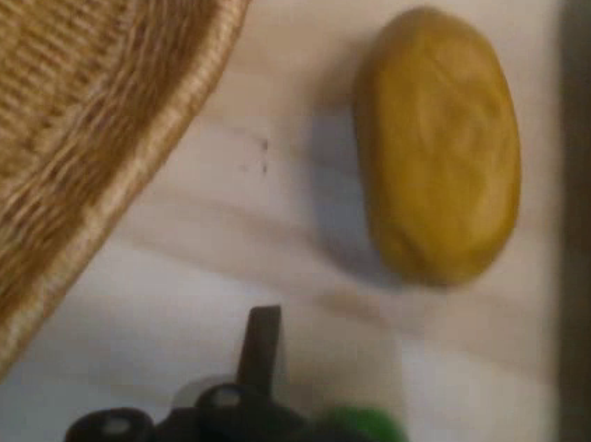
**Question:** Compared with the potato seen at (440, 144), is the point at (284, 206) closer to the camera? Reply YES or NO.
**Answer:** NO

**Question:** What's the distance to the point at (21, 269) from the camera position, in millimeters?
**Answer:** It's 284 millimeters away.

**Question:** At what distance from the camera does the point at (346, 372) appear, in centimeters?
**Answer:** 29.4 centimeters or so.

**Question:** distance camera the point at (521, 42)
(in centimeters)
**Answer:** Depth: 31.0 centimeters.

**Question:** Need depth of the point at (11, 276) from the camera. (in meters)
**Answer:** Looks like 0.285 meters.

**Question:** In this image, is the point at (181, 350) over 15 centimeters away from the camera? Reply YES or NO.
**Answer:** YES

